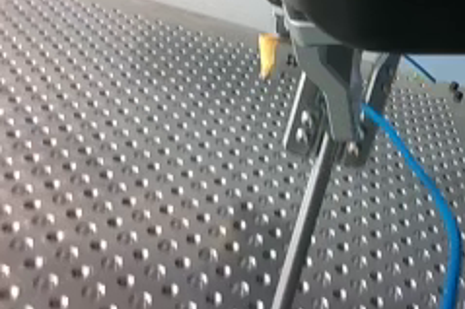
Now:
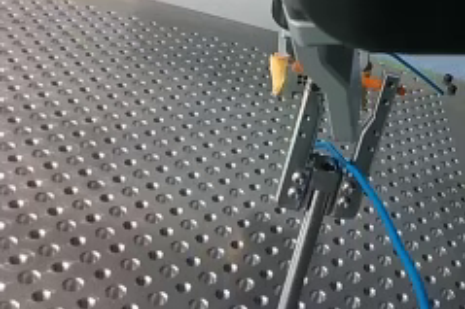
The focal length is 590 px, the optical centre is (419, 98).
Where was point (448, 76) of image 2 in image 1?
[454, 84]
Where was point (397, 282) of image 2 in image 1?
[405, 270]
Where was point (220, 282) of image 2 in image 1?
[221, 260]
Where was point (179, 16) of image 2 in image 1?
[185, 17]
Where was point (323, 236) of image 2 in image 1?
[329, 221]
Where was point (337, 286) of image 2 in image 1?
[343, 270]
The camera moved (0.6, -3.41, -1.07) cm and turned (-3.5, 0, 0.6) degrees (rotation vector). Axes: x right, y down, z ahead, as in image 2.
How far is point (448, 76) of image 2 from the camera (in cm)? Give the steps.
Match in image 1: (454, 84)
Lens distortion: small
With the camera's turn undone = (454, 84) rotated by (3.5, 0, -0.6) degrees = (454, 47)
Disparity in y = 47 − 76 = -29 px
Pixels from centre = 47 − 98 = -51 px
Depth = (focal length × move down − pixels from centre × move ahead) / disparity = (590 × (-3.41) − (-51) × (-1.07)) / (-29) = (-2011.9 − 54.57) / (-29) = -2066.47 / (-29) = 71.3 cm
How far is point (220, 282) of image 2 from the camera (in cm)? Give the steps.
Match in image 1: (221, 260)
Lens distortion: small
With the camera's turn undone = (221, 260) rotated by (3.5, 0, -0.6) degrees = (225, 224)
Disparity in y = 224 − 282 = -58 px
Pixels from centre = 224 − 98 = 126 px
Depth = (focal length × move down − pixels from centre × move ahead) / disparity = (590 × (-3.41) − 126 × (-1.07)) / (-58) = (-2011.9 − (-134.82)) / (-58) = -1877.08 / (-58) = 32.4 cm
